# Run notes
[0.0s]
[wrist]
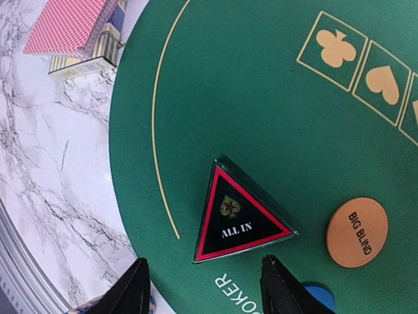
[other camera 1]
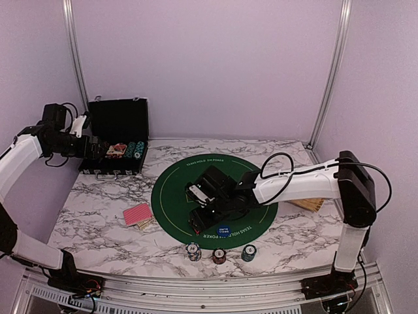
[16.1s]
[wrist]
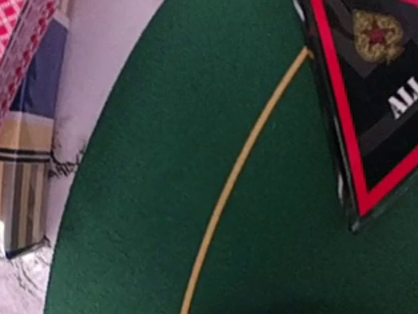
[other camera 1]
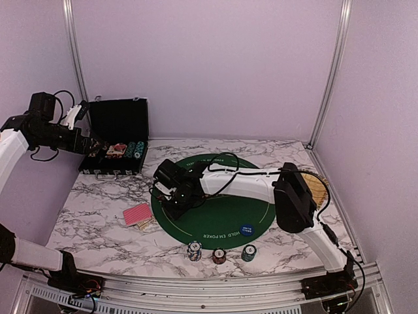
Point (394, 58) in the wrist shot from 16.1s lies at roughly 10 cm from the camera.
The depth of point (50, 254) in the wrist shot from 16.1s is 12 cm.
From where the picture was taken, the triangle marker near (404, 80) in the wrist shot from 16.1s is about 10 cm away.
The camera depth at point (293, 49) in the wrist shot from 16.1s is 11 cm.
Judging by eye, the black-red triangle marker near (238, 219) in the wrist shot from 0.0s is 13 cm from the camera.
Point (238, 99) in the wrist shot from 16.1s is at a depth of 11 cm.
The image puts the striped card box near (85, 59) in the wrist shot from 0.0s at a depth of 15 cm.
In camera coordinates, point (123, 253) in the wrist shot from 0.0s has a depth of 15 cm.
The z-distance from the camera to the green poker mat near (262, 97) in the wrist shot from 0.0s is 14 cm.
